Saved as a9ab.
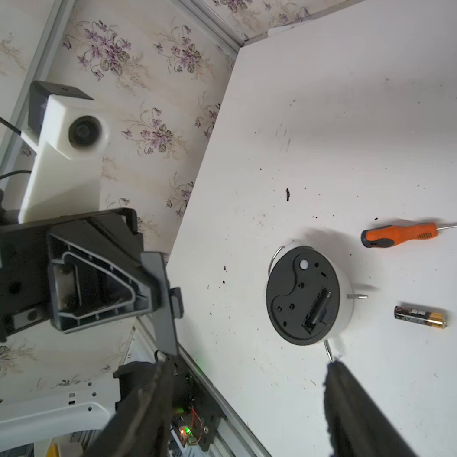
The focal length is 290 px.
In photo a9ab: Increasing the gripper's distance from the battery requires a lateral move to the left.
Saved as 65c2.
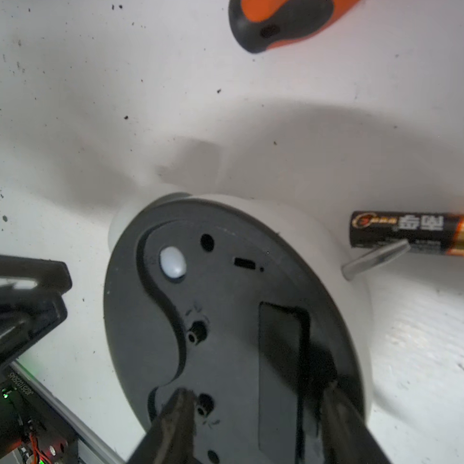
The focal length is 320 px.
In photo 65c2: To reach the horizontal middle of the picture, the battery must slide left.
